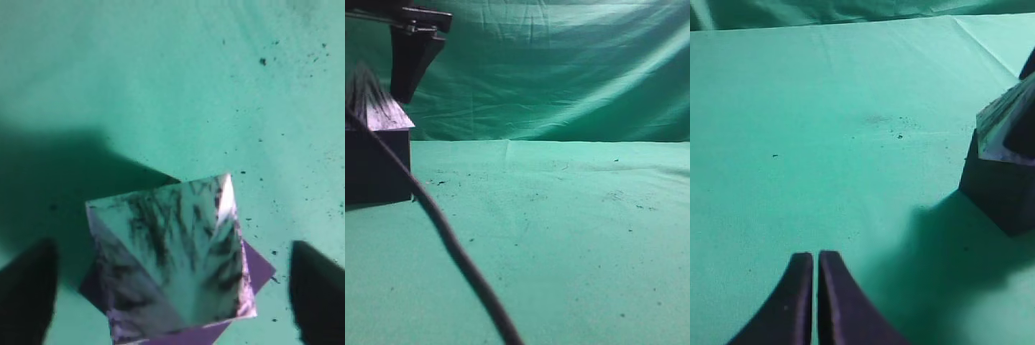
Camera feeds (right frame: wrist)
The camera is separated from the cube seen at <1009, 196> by 27.3 cm.
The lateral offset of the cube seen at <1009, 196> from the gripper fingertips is 13.4 cm right.
